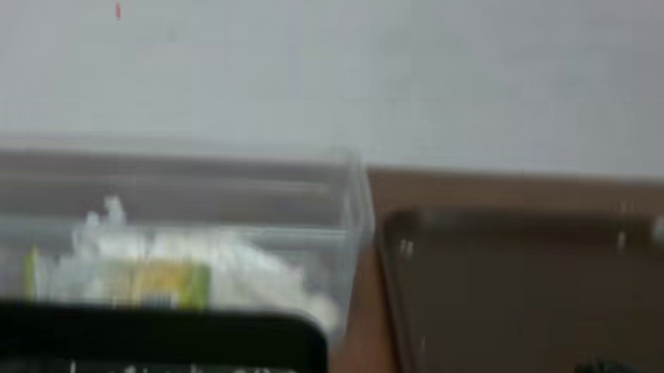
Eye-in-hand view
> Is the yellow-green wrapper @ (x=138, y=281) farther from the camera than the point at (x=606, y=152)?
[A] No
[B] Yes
A
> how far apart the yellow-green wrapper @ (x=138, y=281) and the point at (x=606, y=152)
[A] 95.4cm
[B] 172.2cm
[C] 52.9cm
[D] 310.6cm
C
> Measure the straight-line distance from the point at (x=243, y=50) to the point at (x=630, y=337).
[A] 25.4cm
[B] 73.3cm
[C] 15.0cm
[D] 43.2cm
D
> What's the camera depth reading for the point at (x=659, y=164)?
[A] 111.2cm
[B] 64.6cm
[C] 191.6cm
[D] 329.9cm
B
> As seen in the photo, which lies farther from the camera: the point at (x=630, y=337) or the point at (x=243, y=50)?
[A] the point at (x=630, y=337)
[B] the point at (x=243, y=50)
B
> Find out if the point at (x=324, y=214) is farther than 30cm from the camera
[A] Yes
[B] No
A
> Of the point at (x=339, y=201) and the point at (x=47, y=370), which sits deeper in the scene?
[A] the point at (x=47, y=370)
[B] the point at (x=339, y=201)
B
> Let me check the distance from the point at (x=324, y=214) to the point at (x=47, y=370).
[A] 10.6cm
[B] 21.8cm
B
